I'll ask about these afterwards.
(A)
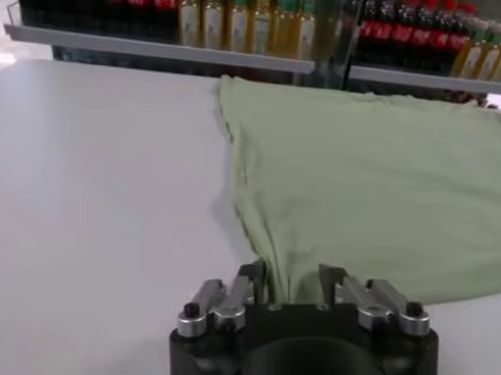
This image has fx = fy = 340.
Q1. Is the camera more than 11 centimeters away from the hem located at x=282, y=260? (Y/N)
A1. Y

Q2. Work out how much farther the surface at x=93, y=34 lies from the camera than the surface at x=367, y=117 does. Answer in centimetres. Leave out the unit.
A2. 48.9

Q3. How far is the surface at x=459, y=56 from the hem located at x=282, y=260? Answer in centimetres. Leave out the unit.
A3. 126.4

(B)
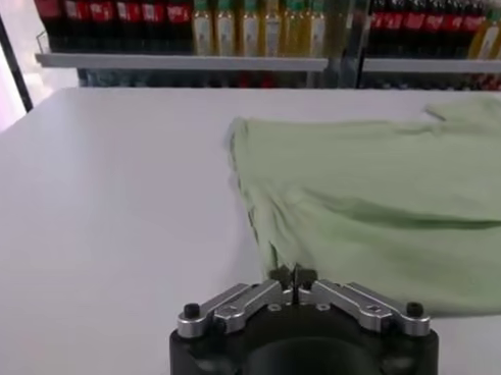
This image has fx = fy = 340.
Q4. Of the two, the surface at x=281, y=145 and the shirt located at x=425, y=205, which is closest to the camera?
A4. shirt located at x=425, y=205

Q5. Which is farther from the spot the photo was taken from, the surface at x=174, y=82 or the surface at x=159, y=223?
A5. surface at x=174, y=82

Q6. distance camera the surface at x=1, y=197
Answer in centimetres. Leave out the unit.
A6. 33.4

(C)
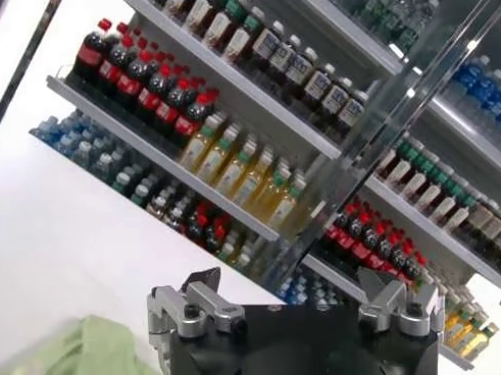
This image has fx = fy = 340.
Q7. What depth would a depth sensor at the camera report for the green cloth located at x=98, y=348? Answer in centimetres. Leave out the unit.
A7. 34.9

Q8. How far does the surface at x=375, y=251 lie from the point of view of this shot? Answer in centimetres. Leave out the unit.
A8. 120.4

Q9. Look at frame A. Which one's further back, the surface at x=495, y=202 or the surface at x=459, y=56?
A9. surface at x=459, y=56

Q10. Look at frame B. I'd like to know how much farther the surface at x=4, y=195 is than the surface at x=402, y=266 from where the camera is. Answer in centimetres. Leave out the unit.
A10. 6.5

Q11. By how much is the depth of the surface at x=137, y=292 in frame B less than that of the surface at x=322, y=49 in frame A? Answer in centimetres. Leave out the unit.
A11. 77.5

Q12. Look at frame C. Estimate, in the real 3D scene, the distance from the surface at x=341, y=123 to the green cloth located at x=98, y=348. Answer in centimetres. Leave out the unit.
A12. 98.9

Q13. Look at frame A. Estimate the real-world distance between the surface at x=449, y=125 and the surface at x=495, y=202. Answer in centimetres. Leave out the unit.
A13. 20.5

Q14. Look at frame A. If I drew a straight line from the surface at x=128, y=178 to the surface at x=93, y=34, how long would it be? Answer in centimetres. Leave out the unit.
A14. 87.4

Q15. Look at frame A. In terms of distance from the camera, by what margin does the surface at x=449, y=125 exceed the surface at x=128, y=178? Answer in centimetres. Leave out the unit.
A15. 20.2

